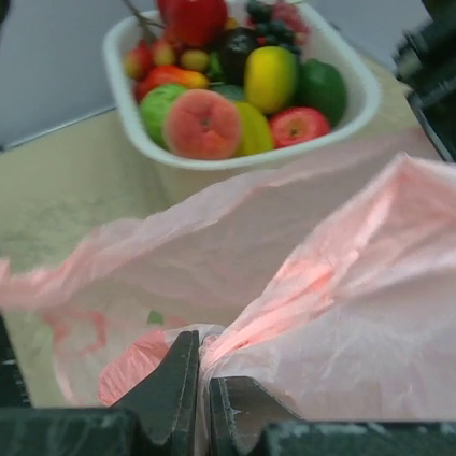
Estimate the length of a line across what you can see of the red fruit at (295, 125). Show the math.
Actual span ~ 6.1 cm
Edge pixels: (272, 132), (324, 117)
Apparent span = sqrt((324 - 272)**2 + (132 - 117)**2) = 54 px
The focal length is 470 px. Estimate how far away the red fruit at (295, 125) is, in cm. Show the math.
Distance = focal length * actual span / apparent span = 470 * 6.1 / 54 = 53.1 cm
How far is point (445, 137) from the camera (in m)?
0.211
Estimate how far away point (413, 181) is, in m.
0.135
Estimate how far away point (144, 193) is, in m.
0.653
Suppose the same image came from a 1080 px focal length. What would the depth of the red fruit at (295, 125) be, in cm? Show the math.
Distance = focal length * actual span / apparent span = 1080 * 6.1 / 54 = 122.0 cm
